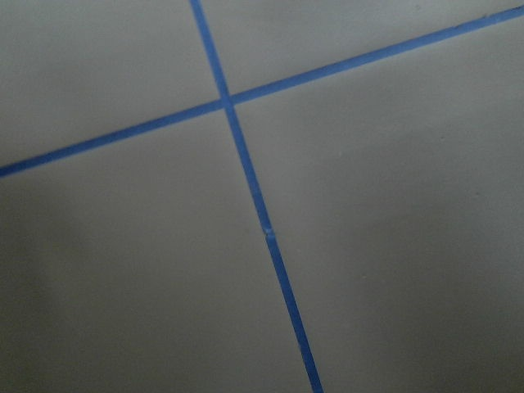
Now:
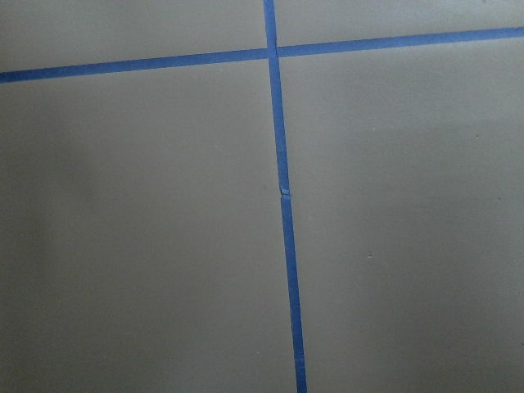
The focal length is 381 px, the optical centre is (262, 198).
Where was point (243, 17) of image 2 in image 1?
[192, 75]
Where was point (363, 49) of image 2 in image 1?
[313, 79]
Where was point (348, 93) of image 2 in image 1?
[308, 124]
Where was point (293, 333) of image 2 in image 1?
[306, 367]
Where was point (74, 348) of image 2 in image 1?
out of view
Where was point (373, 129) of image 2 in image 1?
[340, 153]
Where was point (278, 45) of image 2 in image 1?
[231, 94]
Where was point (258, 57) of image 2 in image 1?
[214, 109]
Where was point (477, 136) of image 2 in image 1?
[442, 137]
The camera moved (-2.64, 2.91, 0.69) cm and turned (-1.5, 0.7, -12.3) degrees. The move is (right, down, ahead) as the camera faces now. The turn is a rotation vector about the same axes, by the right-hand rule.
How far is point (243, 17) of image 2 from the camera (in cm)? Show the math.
In image 1: (192, 75)
Lens distortion: small
With the camera's turn undone = (192, 75) rotated by (1.5, -0.7, 12.3) degrees = (216, 51)
Shift in y = 51 − 17 = 34 px
Pixels from centre = 51 − 198 = -147 px
Depth = (focal length × move down − pixels from centre × move ahead) / shift = (381 × 2.91 − (-147) × 0.69) / 34 = (1108.71 − (-101.43)) / 34 = 1210.14 / 34 = 35.6 cm
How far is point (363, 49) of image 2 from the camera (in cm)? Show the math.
In image 1: (313, 79)
Lens distortion: small
With the camera's turn undone = (313, 79) rotated by (1.5, -0.7, 12.3) degrees = (334, 82)
Shift in y = 82 − 49 = 33 px
Pixels from centre = 82 − 198 = -116 px
Depth = (focal length × move down − pixels from centre × move ahead) / shift = (381 × 2.91 − (-116) × 0.69) / 33 = (1108.71 − (-80.04)) / 33 = 1188.75 / 33 = 36.0 cm
